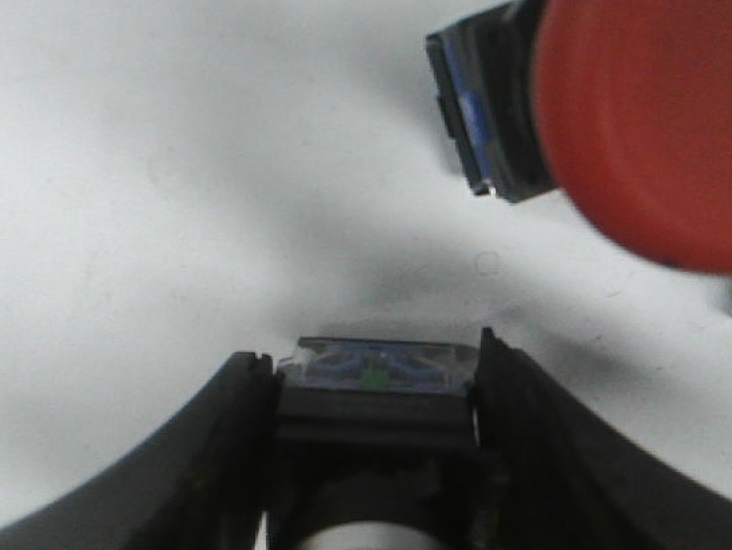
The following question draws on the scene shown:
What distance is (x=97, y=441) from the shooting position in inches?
5.76

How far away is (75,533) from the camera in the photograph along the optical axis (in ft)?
0.225

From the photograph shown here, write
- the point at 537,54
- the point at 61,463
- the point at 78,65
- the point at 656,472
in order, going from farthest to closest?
the point at 61,463 > the point at 78,65 > the point at 656,472 > the point at 537,54

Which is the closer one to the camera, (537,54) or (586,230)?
(537,54)

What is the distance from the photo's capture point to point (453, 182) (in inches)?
5.33

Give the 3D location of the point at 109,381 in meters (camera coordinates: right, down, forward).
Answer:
(-0.055, 0.023, 0.143)

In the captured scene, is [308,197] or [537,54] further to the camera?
[308,197]

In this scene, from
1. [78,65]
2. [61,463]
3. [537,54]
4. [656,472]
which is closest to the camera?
[537,54]

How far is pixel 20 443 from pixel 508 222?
0.376 feet

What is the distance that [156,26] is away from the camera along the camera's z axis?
0.411 ft

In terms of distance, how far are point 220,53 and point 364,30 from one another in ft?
0.093

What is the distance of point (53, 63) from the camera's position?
12.6cm

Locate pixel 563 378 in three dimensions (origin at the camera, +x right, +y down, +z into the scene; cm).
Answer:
(4.4, 2.3, 14.7)

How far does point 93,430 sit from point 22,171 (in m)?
0.057

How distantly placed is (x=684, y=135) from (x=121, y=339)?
0.118 meters

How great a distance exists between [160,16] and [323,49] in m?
0.031

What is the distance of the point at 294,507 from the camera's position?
105 millimetres

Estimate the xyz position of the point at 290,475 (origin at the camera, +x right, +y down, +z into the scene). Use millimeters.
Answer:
(-12, 31, 106)

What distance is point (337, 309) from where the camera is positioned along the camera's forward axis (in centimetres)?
14.1

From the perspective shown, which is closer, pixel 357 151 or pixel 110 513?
pixel 110 513

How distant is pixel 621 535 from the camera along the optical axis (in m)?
0.072

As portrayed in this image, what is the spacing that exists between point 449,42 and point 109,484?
0.258 feet

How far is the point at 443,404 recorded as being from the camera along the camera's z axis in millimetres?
113
